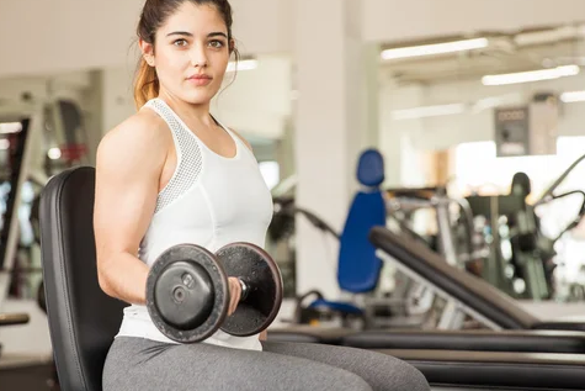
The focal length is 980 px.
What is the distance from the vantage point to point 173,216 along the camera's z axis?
1.43 m

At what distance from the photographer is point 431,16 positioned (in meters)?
6.43

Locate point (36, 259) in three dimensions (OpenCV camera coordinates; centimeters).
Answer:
(-200, 50, 772)

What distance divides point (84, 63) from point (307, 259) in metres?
2.40

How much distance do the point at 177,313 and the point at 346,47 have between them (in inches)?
212

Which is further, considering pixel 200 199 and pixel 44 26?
pixel 44 26

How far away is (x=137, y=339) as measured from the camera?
143 centimetres

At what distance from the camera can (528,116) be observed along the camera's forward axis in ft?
21.2

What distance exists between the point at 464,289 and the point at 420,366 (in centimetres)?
103

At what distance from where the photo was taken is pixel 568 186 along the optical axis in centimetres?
640

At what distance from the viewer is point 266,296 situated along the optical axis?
136 cm

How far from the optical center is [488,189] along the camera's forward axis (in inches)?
263

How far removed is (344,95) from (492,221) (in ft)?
4.31

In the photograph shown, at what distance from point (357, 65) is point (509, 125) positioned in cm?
110

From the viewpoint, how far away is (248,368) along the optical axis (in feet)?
4.37

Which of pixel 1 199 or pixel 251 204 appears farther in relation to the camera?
pixel 1 199

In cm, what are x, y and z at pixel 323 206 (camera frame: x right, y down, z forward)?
(21, 7, 654)

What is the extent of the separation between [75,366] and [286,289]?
564 centimetres

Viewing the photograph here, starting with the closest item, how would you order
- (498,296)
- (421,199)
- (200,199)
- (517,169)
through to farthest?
(200,199) < (498,296) < (421,199) < (517,169)

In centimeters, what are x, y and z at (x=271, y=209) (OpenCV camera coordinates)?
(-3, 2, 154)

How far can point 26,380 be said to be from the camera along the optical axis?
19.2 feet

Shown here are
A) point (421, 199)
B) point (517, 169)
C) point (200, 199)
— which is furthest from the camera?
point (517, 169)

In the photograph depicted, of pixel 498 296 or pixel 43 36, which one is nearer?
pixel 498 296
